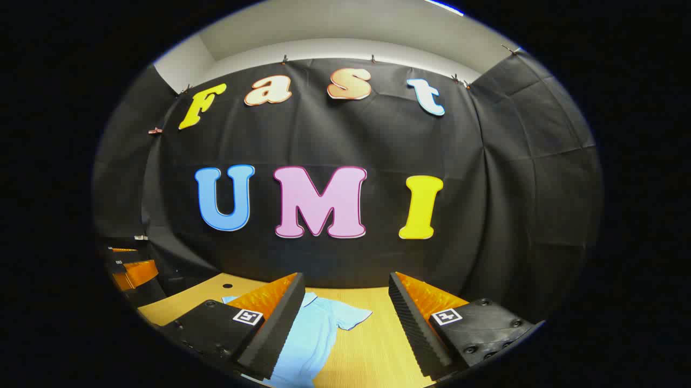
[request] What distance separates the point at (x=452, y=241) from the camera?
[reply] The point at (x=452, y=241) is at a depth of 0.686m.
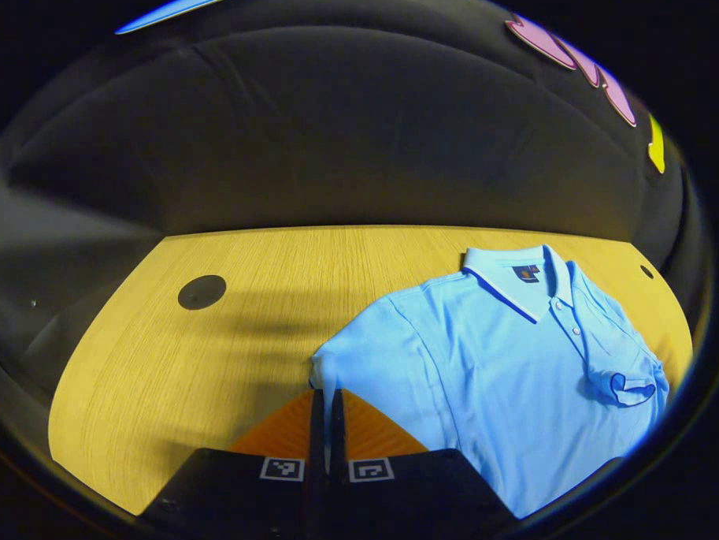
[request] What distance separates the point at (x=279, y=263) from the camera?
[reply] The point at (x=279, y=263) is at a depth of 0.261m.
